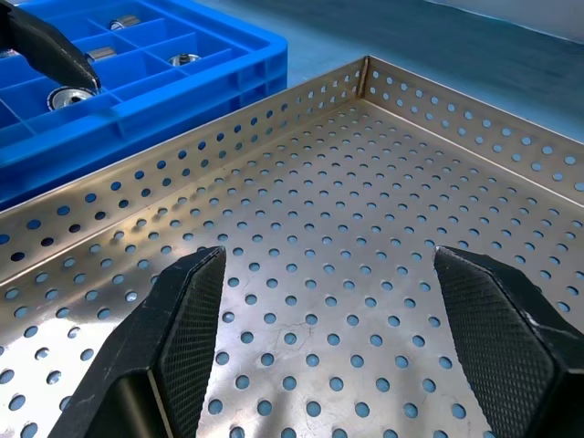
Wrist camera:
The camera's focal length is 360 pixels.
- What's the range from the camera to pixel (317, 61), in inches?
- The depth is 15.8 inches.
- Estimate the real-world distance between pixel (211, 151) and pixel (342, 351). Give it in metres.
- Around 0.157 metres.
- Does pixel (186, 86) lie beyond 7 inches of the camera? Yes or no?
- Yes.
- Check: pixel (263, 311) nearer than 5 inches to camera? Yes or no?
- No.
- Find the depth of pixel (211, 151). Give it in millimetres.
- I'd say 250 millimetres.
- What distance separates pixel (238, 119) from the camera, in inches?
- Roughly 9.9 inches.
